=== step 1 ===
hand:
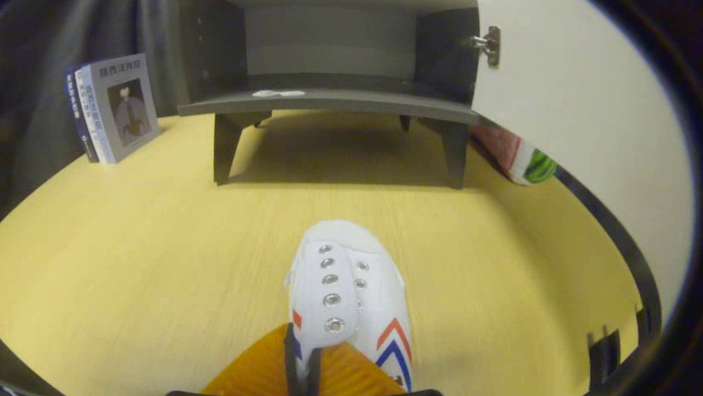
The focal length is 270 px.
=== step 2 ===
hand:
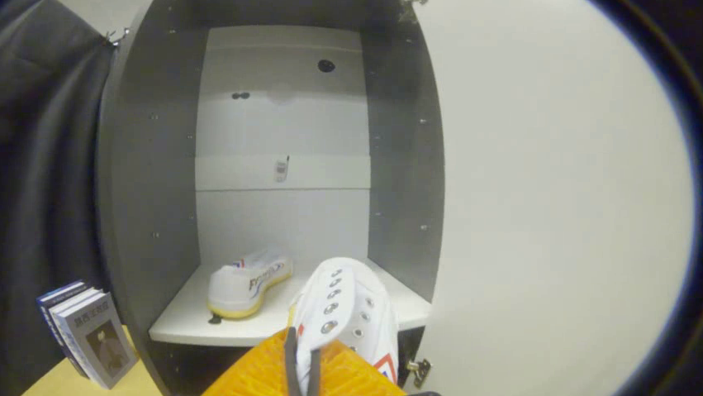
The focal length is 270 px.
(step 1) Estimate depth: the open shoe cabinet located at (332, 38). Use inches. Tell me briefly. Approximately 17.5 inches.
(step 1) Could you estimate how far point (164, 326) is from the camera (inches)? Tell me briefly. Around 6.4 inches.
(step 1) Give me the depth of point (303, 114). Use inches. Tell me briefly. I'd say 21.9 inches.
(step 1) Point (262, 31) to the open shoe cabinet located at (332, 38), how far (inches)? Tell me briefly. Looks like 5.3 inches.
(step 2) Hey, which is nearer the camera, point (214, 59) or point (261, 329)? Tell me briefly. Point (261, 329) sits closer.
